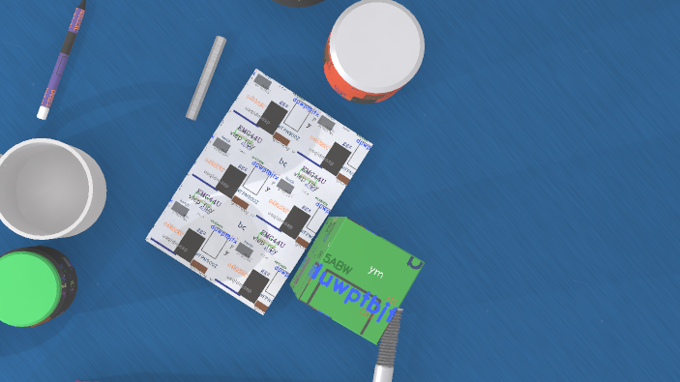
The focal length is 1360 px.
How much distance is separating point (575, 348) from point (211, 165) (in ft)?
1.14

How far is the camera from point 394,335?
1132 millimetres

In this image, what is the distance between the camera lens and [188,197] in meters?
1.14

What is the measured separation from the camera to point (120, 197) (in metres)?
1.14

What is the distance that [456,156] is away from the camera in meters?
1.16

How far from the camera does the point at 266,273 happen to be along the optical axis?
3.742 feet

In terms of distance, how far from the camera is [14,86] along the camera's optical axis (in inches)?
44.84

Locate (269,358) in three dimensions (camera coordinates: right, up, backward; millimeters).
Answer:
(-60, -142, -1148)

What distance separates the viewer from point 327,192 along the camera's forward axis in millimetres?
1145

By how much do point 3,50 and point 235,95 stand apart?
197 mm

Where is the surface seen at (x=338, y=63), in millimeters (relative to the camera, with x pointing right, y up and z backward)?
(-1, 98, -1047)

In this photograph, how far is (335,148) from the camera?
114.6 cm

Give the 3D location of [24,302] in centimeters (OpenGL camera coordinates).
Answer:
(-24.2, -8.5, -104.2)

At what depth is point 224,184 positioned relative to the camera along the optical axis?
1.14 m
